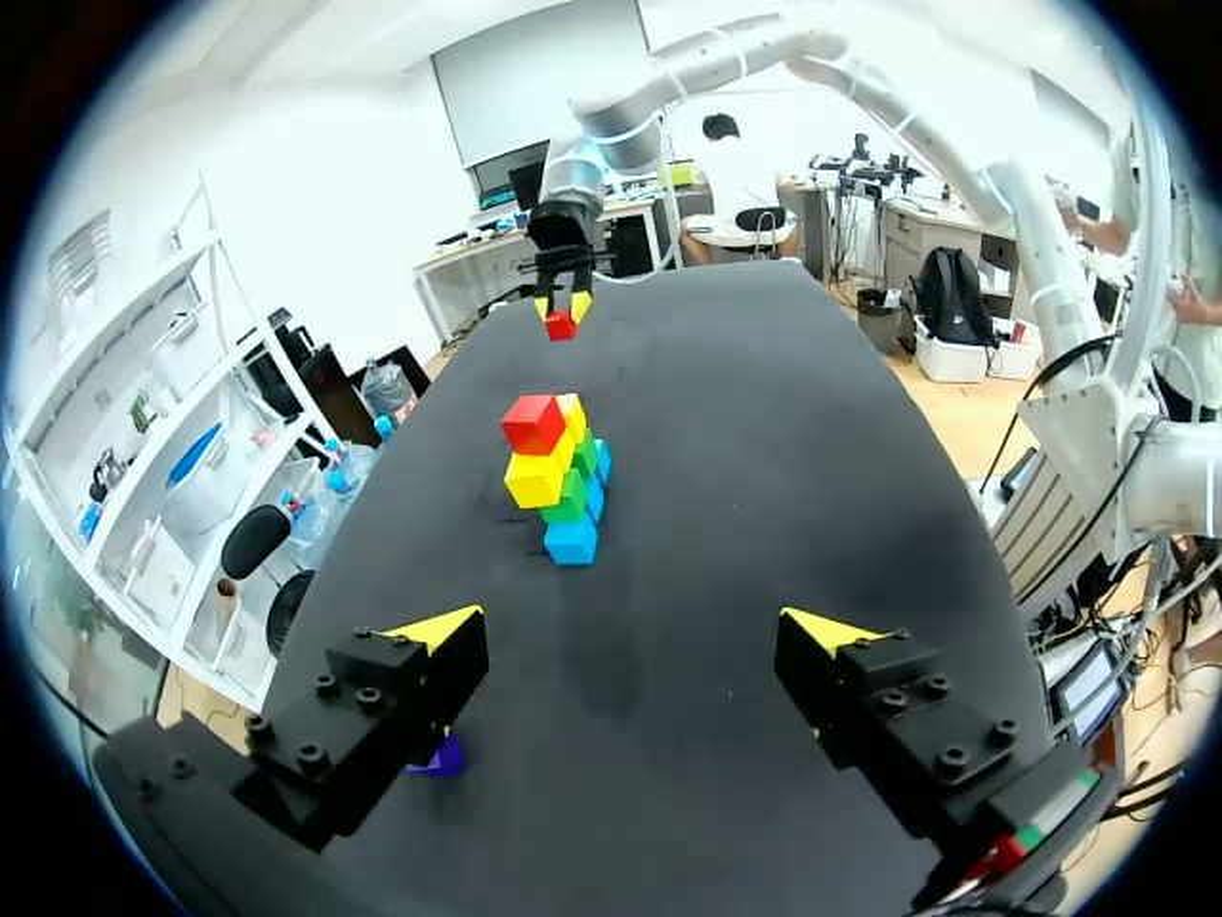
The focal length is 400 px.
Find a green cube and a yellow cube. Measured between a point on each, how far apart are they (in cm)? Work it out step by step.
Green cube: at (569, 511), depth ~ 29.1 cm
Yellow cube: at (531, 476), depth ~ 26.2 cm
Gap across the image ~ 3.4 cm
Depth gap = 29.1 - 26.2 = 2.9 cm
Distance = sqrt(gap across the image**2 + depth gap**2) = sqrt(3.4**2 + 2.9**2) = 4.5 cm
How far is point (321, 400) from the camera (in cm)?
145.0
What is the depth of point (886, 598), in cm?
22.9
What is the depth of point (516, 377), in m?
0.564
